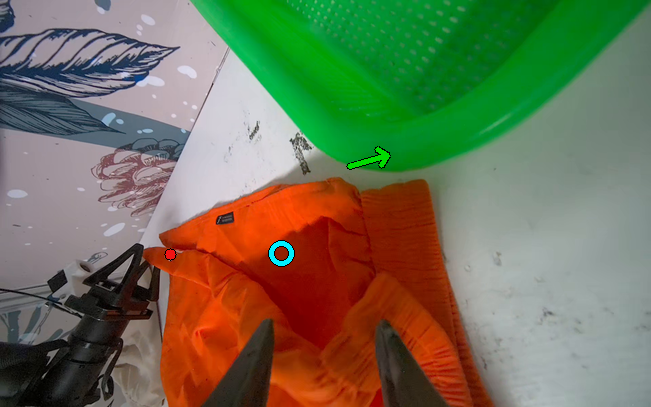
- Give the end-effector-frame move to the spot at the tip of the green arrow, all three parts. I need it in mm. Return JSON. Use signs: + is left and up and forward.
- {"left_mm": -26, "up_mm": 62, "forward_mm": 24}
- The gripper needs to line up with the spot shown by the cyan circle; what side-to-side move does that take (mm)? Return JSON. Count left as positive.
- {"left_mm": 44}
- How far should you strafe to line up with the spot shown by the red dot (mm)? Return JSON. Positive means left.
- {"left_mm": 258}
